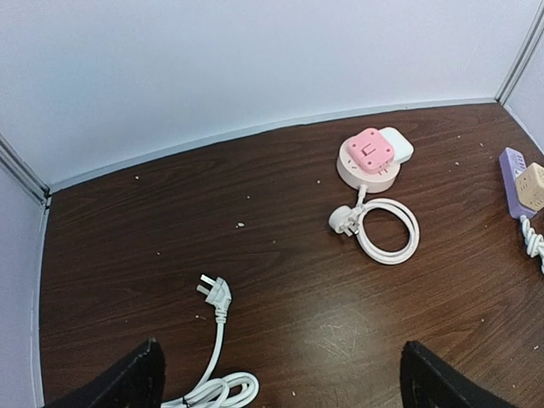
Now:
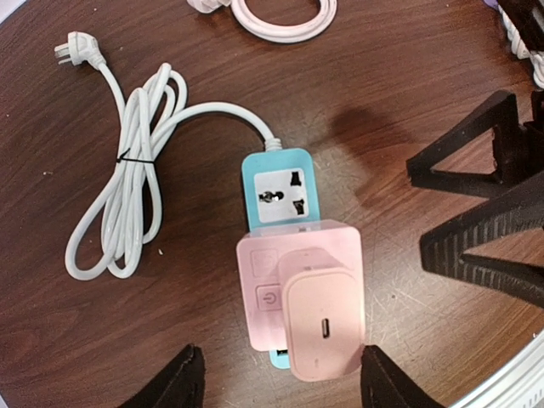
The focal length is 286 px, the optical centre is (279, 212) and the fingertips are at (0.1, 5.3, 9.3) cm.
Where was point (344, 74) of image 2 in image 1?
[421, 288]
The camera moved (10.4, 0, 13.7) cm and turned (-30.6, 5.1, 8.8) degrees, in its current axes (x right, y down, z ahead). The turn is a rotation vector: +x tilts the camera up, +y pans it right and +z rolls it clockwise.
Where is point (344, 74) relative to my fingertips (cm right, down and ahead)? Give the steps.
Match in image 1: (421, 288)
Lens distortion: too large to triangulate
Depth ≈ 22.6 cm
Right of the camera ≈ 5.7 cm
Down from the camera ≈ -12.1 cm
Offset = (right, down, depth) - fingertips = (5.7, -12.1, 22.6) - (0.1, 5.3, 9.3) = (5.6, -17.4, 13.3) cm
Between the fingers? no
